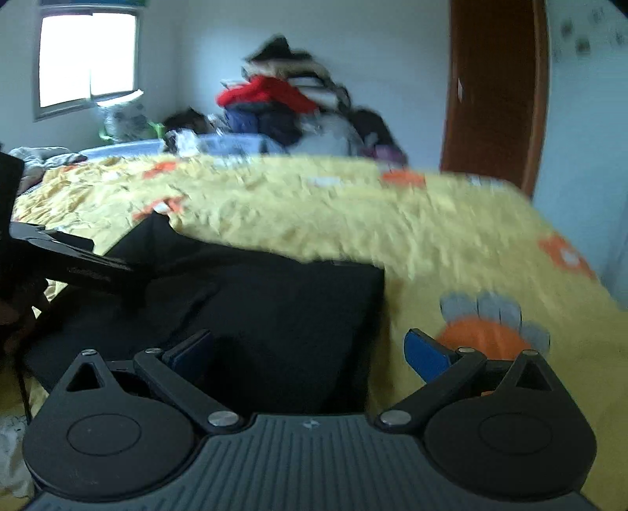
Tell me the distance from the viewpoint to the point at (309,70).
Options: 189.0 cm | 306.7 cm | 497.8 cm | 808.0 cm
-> 189.0 cm
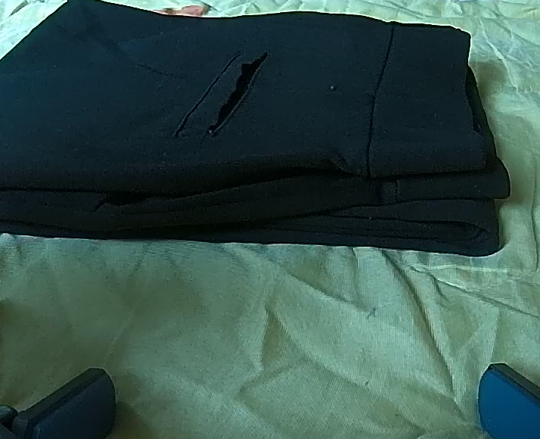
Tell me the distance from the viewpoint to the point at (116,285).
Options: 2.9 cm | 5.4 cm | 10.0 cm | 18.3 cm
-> 18.3 cm
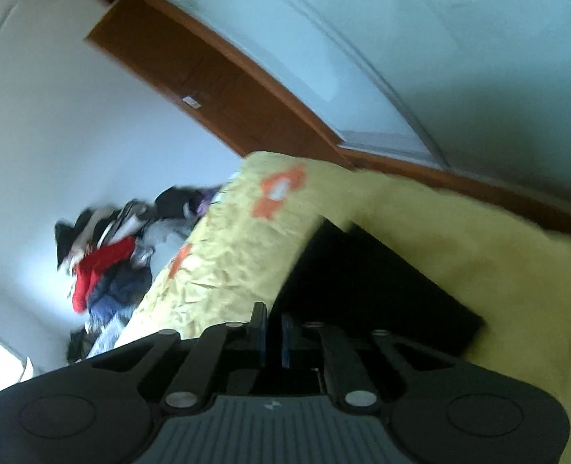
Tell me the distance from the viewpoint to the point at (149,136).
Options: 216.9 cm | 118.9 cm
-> 216.9 cm
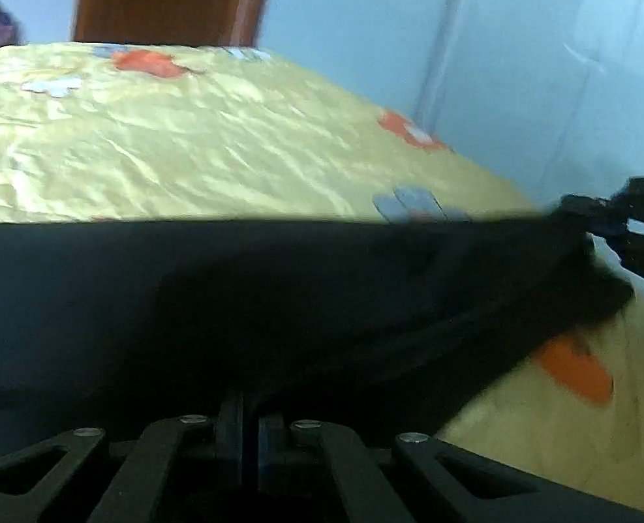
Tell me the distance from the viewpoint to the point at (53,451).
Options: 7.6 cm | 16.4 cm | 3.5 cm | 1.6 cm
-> 7.6 cm
